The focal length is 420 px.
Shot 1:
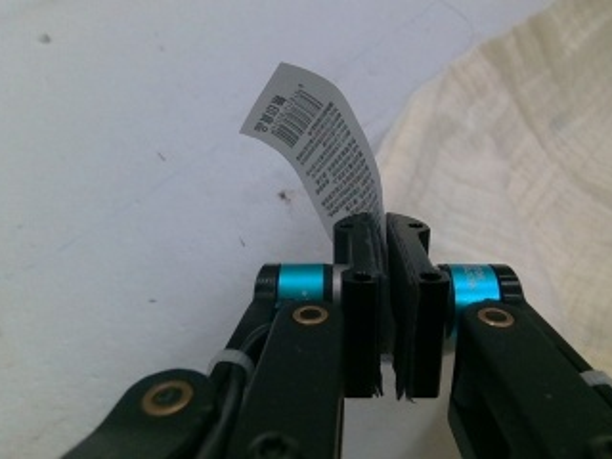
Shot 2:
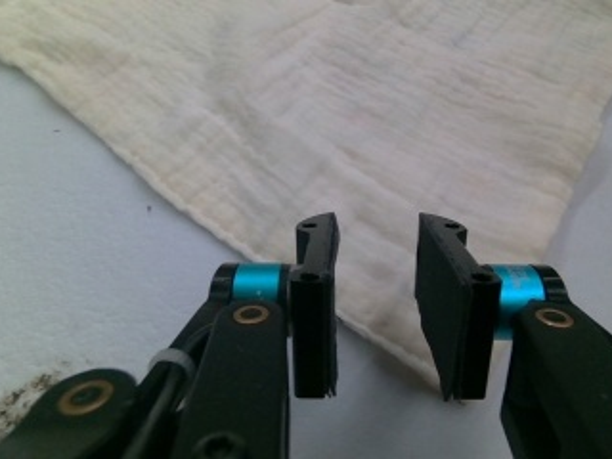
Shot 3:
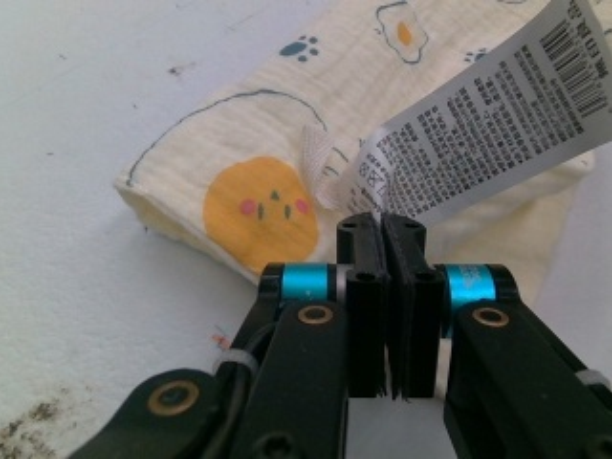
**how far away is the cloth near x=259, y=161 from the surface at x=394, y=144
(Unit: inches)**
Around 1.7 inches.

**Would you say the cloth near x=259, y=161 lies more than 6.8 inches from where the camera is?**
No.

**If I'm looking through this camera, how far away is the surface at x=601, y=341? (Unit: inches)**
Around 4.7 inches.

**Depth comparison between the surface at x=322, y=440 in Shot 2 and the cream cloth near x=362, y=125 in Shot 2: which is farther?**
The cream cloth near x=362, y=125 in Shot 2.

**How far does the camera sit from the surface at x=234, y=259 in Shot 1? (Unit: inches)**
Around 6.3 inches.

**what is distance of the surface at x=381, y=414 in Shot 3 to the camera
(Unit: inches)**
Around 4.4 inches.

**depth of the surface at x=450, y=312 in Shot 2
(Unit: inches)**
Around 3.1 inches.

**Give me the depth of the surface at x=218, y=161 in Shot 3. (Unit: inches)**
Around 5.3 inches.

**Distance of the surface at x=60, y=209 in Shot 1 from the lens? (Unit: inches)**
Around 6.7 inches.

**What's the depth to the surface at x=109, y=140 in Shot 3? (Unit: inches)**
Around 6.8 inches.

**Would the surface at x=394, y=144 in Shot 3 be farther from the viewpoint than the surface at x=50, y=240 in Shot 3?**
No.

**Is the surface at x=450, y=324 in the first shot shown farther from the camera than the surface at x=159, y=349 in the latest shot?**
No.

